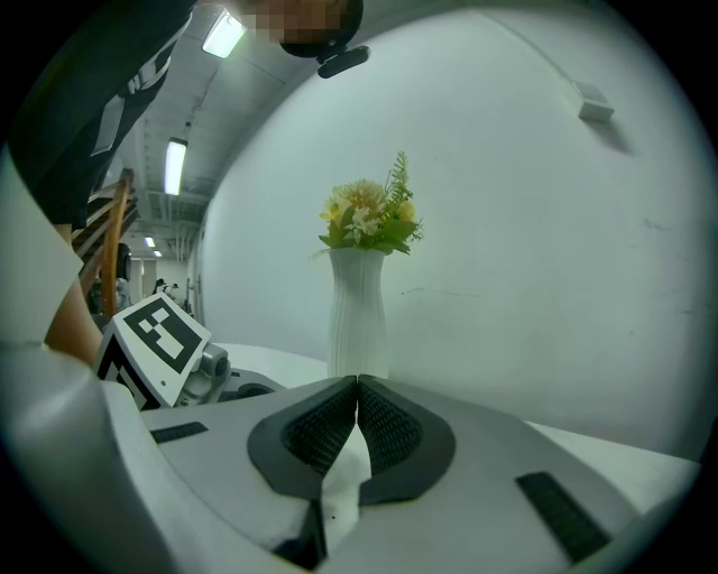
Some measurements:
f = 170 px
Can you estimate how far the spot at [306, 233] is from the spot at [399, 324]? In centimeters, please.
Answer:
36.9
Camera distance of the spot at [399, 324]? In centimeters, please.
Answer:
32.0
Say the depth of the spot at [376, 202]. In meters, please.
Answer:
0.185
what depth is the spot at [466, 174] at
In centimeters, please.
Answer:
24.0
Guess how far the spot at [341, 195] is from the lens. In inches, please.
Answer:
8.0
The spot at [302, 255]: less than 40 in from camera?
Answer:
Yes
